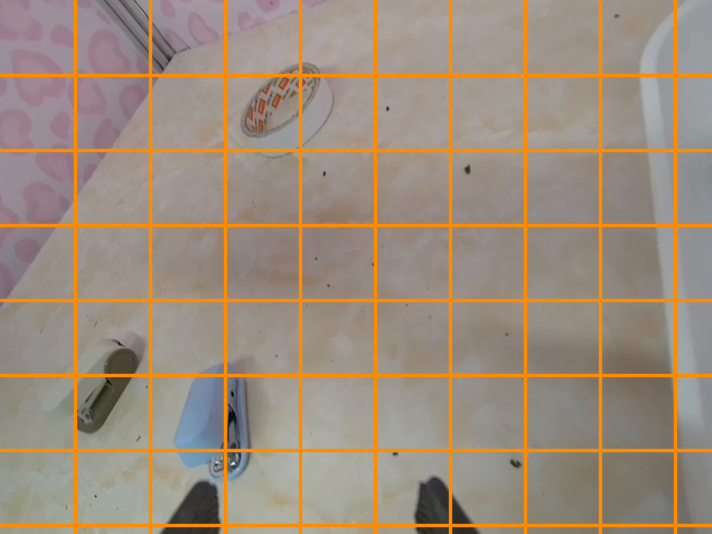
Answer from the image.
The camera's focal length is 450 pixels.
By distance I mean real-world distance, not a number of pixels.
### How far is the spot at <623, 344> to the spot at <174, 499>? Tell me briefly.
Just about 25.7 cm.

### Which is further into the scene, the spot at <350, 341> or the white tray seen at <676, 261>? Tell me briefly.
The spot at <350, 341>, by depth.

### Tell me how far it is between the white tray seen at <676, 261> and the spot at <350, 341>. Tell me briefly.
Straight line: 16.6 cm.

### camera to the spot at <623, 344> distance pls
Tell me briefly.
Roughly 20.9 cm from the viewpoint.

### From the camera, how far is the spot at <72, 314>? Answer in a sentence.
It's roughly 43.7 cm from the lens.

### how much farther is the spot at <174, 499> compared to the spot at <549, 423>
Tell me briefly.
Roughly 6.6 cm.

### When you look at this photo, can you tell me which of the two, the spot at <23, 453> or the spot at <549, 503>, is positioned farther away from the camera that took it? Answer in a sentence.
The spot at <23, 453> is the farther one.

